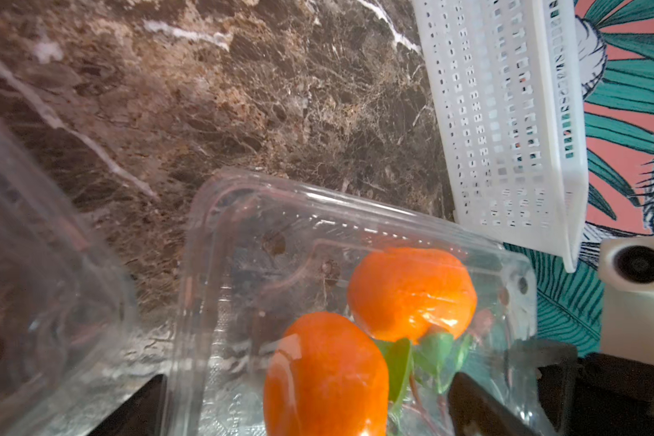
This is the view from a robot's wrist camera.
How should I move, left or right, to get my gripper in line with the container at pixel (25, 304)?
Left
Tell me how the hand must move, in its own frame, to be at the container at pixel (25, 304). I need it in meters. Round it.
Left by 0.10 m / up by 0.02 m / forward by 0.01 m
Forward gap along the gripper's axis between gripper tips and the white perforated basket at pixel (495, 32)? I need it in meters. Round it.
0.22 m
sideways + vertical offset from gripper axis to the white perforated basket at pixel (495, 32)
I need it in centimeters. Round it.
Right by 16 cm / up by 12 cm
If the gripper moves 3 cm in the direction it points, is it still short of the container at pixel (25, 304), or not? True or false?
False
